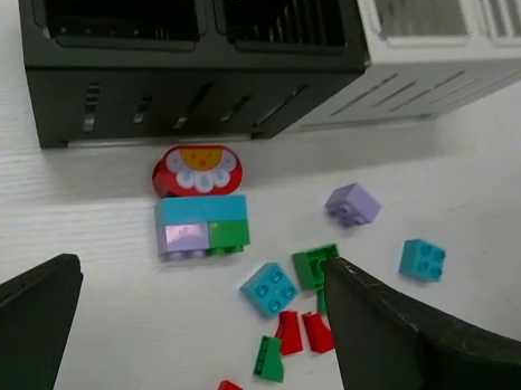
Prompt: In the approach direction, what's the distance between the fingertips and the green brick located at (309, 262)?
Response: 11.9 cm.

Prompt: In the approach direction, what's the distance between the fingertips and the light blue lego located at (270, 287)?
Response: 9.3 cm.

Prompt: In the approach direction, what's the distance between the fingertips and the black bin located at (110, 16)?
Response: 25.0 cm.

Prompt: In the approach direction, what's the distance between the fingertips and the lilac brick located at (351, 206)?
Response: 15.6 cm.

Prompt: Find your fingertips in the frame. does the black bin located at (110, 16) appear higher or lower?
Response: Higher.

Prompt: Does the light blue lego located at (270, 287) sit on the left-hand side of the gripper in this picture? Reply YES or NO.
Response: NO.

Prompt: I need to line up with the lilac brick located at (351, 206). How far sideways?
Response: Right: 11.7 cm.

